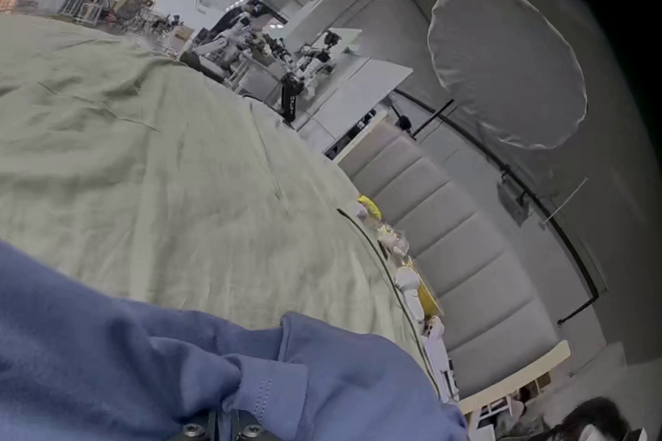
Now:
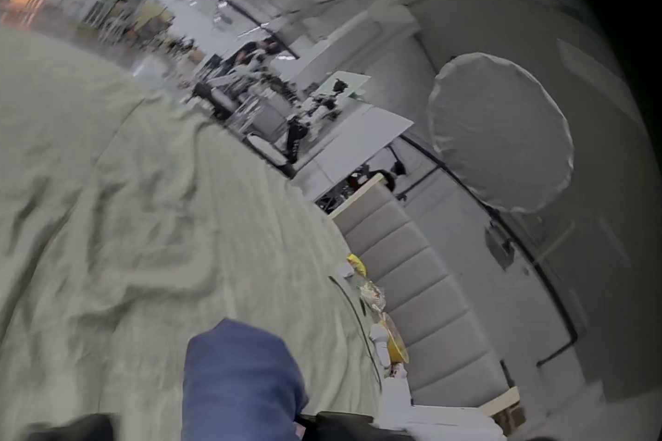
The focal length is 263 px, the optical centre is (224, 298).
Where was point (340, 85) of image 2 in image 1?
[332, 37]
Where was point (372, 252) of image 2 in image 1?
[385, 193]
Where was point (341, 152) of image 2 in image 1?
[340, 108]
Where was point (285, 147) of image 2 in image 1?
[281, 106]
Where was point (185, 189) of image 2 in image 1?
[112, 89]
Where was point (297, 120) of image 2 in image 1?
[291, 76]
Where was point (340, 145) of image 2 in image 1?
[339, 100]
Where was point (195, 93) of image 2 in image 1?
[180, 63]
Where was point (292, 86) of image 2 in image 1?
[281, 42]
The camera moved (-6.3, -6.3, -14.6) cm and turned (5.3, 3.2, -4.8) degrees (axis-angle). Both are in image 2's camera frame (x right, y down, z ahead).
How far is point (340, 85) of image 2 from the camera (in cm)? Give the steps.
In image 1: (332, 37)
Lens distortion: too large to triangulate
Depth by eye ≈ 204.6 cm
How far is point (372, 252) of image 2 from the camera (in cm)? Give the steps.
In image 1: (385, 193)
Lens distortion: too large to triangulate
Depth by eye ≈ 105.6 cm
